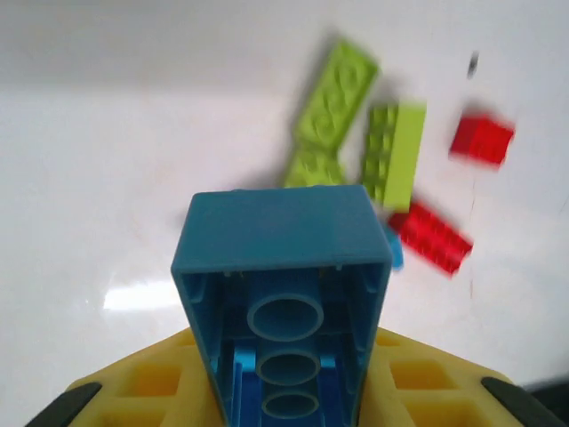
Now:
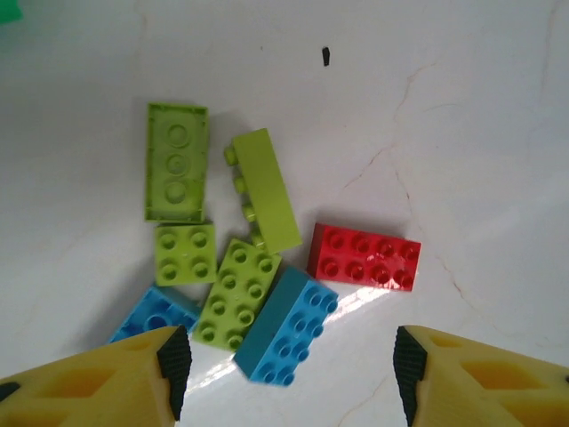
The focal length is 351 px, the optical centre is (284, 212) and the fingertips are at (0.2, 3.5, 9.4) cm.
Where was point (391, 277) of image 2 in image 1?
[445, 262]
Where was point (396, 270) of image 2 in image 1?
[449, 259]
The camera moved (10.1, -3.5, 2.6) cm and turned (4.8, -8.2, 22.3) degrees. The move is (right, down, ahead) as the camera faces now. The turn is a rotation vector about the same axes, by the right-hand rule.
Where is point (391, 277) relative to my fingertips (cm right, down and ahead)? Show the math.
Match in image 1: (445, 262)
Lens distortion: small
With the camera's turn undone = (445, 262) rotated by (-4.8, 8.2, -22.3) degrees = (525, 216)
Disparity in x = 525 - 391 = 134 px
Pixels from centre = 525 - 284 = 241 px
Depth = (focal length * move right - pixels from centre * move ahead) / disparity = (351 * 10.1 - 241 * 2.6) / 134 = (3545.1 - 626.6) / 134 = 2918.5 / 134 = 21.8 cm
Right of the camera = (x - centre x) * depth / focal length = (391 - 284) * 21.8 / 351 = 6.6 cm
Down from the camera = (y - centre y) * depth / focal length = (277 - 212) * 21.8 / 351 = 4.0 cm
From the fingertips = (right, down, depth) - fingertips = (6.6, 4.0, 21.8) - (0.2, 3.5, 9.4) = (6.4, 0.5, 12.4) cm
Between the fingers? no
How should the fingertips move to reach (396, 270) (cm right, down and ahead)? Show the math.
Match in image 1: (449, 259)
Lens distortion: small
With the camera's turn undone = (449, 259) rotated by (-4.8, 8.2, -22.3) degrees = (528, 211)
Disparity in x = 528 - 396 = 132 px
Pixels from centre = 528 - 284 = 244 px
Depth = (focal length * move right - pixels from centre * move ahead) / disparity = (351 * 10.1 - 244 * 2.6) / 132 = (3545.1 - 634.4) / 132 = 2910.7 / 132 = 22.1 cm
Right of the camera = (x - centre x) * depth / focal length = (396 - 284) * 22.1 / 351 = 7.1 cm
Down from the camera = (y - centre y) * depth / focal length = (270 - 212) * 22.1 / 351 = 3.7 cm
From the fingertips = (right, down, depth) - fingertips = (7.1, 3.7, 22.1) - (0.2, 3.5, 9.4) = (6.9, 0.2, 12.7) cm
Between the fingers? no
